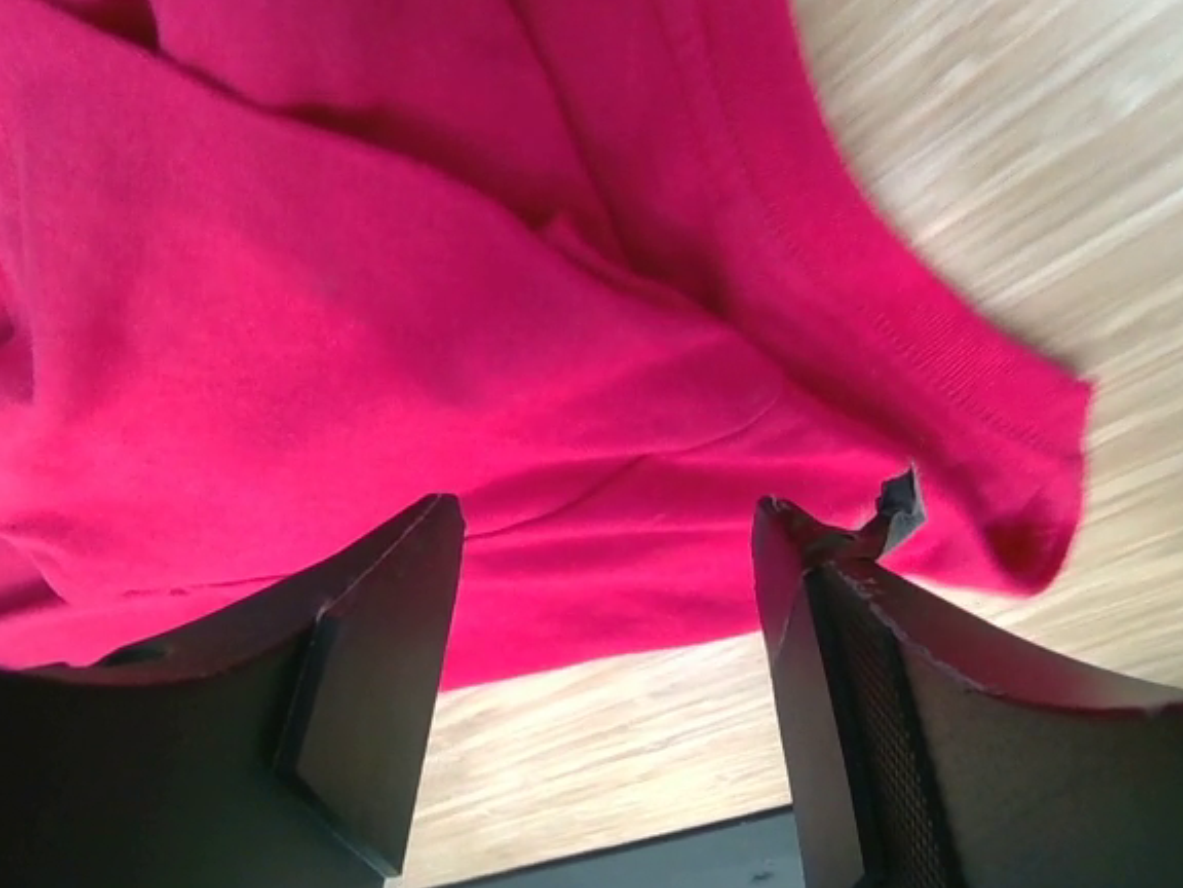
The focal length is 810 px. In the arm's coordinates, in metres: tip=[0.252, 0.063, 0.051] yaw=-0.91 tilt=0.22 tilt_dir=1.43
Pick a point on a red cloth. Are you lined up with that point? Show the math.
Red cloth: at (354, 223)
Where the gripper would land: (628, 415)
Error right in the image: about -0.054 m
Error up in the image: about 0.040 m
Image right, in the arm's axes = (cos(yaw), sin(yaw)) = (cos(-0.91), sin(-0.91)) = (0.614, -0.790)
Image up, in the arm's axes = (-sin(yaw), cos(yaw)) = (0.790, 0.614)
Move = error right * image right + error up * image up = -0.054 * (0.614, -0.790) + 0.040 * (0.790, 0.614) = (-0.002, 0.067) m
Goal = tip + move = (0.252, 0.063) + (-0.002, 0.067) = (0.250, 0.130) m
Distance to move = sqrt((-0.002)^2 + 0.067^2) = 0.067 m
Lined up (within 0.02 m)? 0.067 >= 0.02, so no
